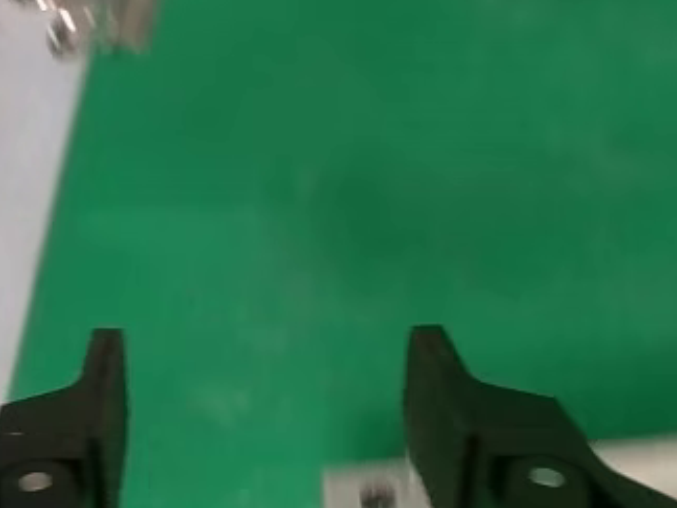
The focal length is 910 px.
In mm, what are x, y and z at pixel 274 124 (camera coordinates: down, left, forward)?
(-40, 21, 288)

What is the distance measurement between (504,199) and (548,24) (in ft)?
0.200

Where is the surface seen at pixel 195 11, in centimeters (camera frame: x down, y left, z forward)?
(-8.4, 5.1, 32.1)

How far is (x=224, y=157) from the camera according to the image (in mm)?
285

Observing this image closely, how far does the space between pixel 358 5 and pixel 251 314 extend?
11.3 centimetres

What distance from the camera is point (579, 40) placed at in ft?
0.910

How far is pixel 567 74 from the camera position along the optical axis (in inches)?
10.72

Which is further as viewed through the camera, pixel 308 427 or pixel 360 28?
pixel 360 28

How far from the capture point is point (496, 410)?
5.38 inches

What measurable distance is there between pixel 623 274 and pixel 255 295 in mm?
95

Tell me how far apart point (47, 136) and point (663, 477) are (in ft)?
1.158

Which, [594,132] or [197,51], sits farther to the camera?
[197,51]

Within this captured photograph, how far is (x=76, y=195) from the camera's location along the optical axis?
292mm

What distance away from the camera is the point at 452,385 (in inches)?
5.64

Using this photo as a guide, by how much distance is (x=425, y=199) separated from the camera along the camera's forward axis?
26.1 cm

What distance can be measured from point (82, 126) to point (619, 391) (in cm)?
19.0

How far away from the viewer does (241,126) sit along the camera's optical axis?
290 mm

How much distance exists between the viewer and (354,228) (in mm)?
261

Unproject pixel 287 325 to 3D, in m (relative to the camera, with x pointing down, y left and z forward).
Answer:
(0.020, 0.015, 0.250)

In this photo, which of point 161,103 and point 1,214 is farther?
point 1,214

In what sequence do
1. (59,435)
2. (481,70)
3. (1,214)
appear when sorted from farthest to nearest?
1. (1,214)
2. (481,70)
3. (59,435)

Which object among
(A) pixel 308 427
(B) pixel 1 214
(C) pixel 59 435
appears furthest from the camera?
(B) pixel 1 214

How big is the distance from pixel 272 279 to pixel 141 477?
0.218 feet
